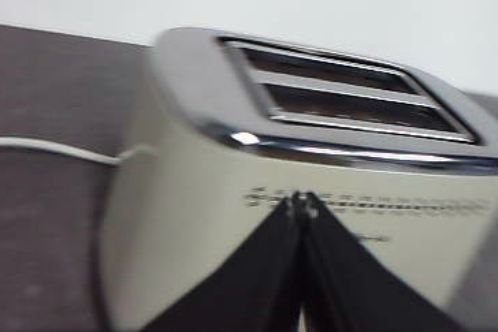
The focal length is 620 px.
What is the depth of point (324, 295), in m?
0.09
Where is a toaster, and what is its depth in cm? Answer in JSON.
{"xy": [245, 122], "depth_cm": 32.2}
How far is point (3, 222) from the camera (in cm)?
45.9
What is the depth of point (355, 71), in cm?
46.8
